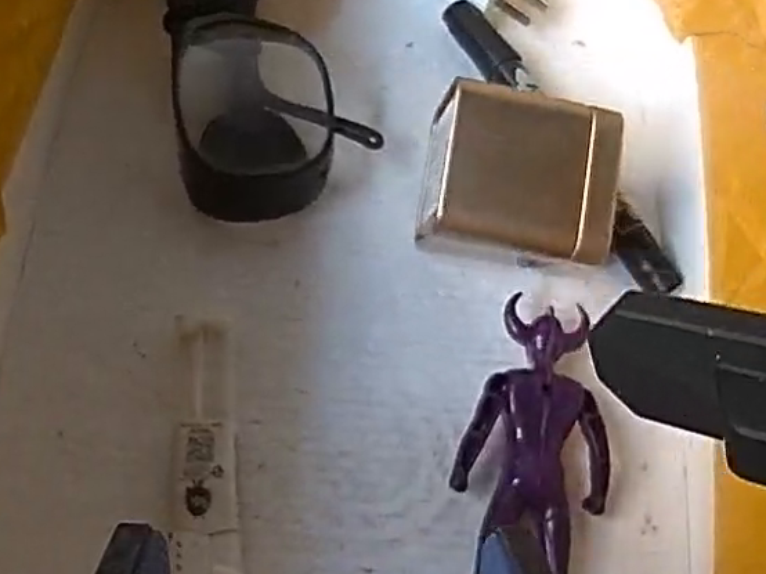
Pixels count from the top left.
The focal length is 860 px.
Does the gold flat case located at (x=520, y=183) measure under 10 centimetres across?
yes

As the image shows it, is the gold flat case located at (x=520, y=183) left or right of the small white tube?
right

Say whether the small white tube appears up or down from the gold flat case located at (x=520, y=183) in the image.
down

